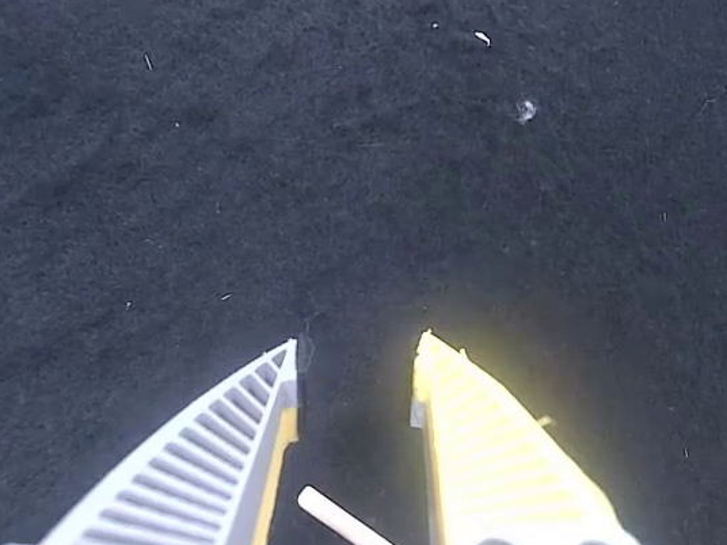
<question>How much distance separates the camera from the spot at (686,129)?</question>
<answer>About 9.9 inches.</answer>
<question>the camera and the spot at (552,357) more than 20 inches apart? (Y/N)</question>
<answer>N</answer>
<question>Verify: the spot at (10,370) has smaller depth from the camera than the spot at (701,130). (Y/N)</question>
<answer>Y</answer>
